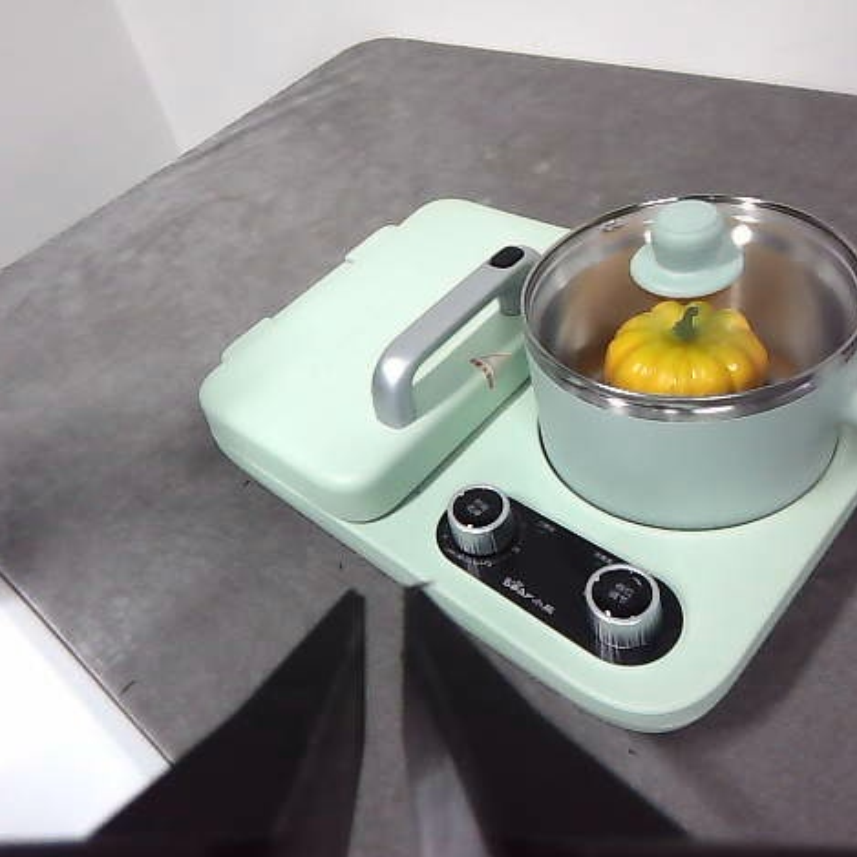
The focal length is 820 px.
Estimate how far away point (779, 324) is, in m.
0.415
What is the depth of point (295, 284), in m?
0.738
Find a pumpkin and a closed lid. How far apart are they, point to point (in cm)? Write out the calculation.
Pumpkin: at (686, 349), depth: about 42.7 cm
Closed lid: at (693, 258), depth: about 36.9 cm
Difference across the image: about 4.0 cm
Depth difference = 42.7 - 36.9 = 5.8 cm
Straight-line distance = sqrt(difference across the image^2 + depth difference^2) = sqrt(4.0^2 + 5.8^2) = 7.0 cm
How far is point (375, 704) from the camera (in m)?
0.443
